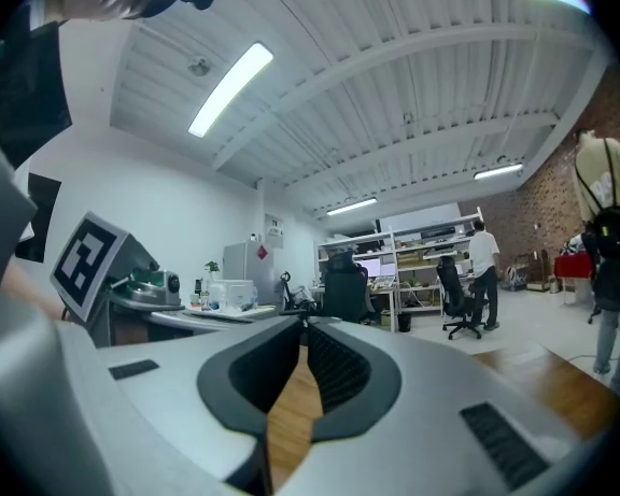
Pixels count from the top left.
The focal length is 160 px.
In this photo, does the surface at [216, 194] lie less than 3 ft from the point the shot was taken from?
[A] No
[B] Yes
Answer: A
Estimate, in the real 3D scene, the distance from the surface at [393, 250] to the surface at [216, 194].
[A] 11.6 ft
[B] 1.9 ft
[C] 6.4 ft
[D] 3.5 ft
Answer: A
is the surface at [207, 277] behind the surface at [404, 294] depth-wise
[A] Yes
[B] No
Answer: B
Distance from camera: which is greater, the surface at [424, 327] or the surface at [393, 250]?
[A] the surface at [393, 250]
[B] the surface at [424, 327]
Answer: A
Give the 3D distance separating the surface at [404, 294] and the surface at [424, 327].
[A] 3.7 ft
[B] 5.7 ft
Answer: A
